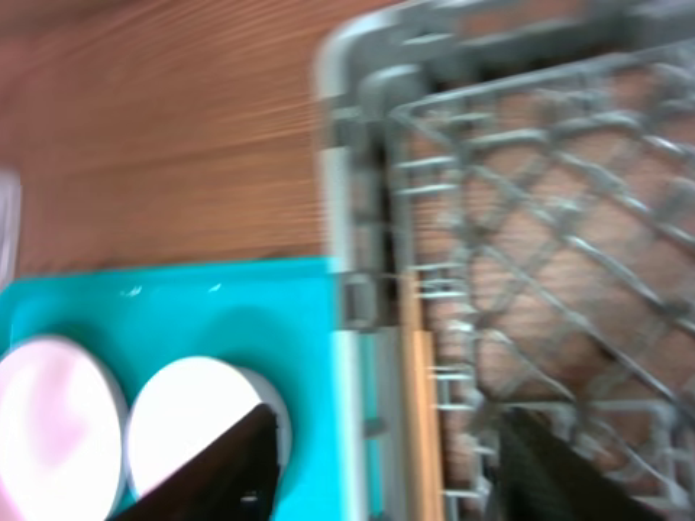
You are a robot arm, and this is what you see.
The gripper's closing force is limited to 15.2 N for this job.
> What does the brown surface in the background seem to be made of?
It seems to be made of wood, or something with a wood-grain finish.
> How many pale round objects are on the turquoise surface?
Two
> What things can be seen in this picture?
A grey lattice-sided basket or crate, a turquoise tray, two pale round objects, a light brown strip and dark gripper fingers on a wooden surface.
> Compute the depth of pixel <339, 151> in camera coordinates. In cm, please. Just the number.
24.8
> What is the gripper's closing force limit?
15.2 N
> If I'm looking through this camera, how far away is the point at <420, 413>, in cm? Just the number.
29.0
